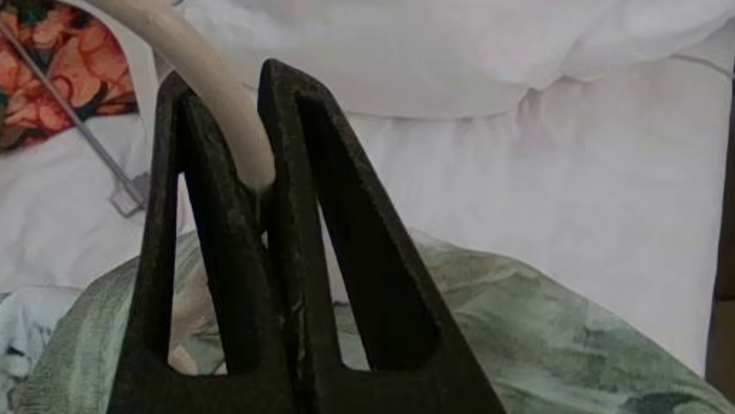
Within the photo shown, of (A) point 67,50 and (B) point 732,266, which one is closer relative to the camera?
(A) point 67,50

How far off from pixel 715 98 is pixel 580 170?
0.240 meters

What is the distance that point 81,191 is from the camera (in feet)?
3.062

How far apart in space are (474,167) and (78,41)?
18.11 inches

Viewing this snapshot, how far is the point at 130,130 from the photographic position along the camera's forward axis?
3.225 feet

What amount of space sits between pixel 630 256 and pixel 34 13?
700 millimetres

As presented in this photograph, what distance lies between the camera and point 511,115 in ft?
3.573

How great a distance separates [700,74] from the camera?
3.946 feet

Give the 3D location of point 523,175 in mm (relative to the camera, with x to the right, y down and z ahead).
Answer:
(162, -36, 1045)

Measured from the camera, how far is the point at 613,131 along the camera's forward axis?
3.628 feet

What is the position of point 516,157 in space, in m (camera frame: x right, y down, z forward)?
(0.157, -0.056, 1.056)

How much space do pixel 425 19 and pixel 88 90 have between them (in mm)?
375

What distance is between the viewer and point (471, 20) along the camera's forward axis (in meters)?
0.950

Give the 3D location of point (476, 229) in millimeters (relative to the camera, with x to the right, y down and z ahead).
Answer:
(106, 22, 989)

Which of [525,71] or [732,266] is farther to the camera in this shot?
[732,266]

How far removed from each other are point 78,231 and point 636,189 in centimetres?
60.0

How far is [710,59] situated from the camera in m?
1.220

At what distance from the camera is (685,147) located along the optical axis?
1.128 m

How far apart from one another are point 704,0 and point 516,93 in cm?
20.7

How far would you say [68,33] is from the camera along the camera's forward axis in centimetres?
98.8
